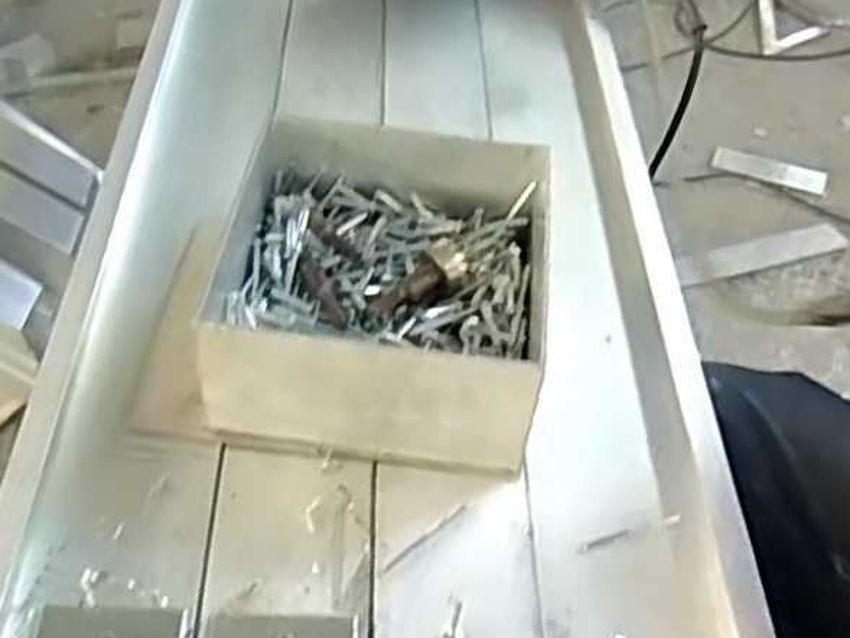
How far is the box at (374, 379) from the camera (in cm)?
48.7
